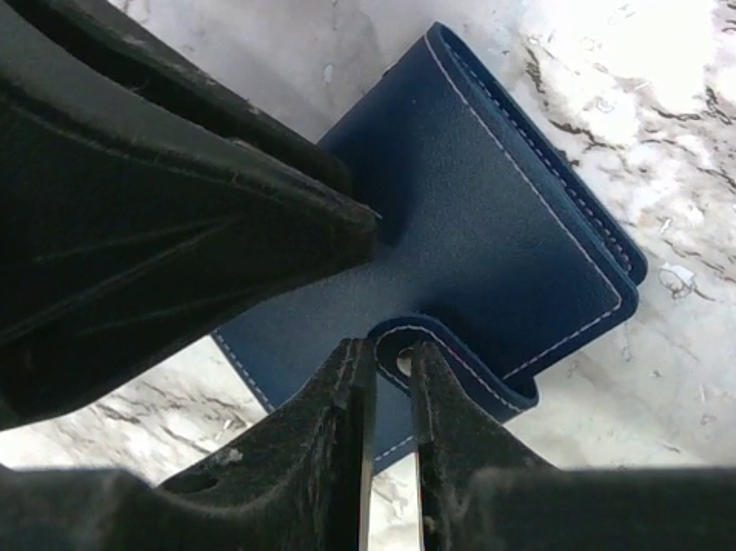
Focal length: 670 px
right shift needed to reach the holder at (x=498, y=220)?
yes

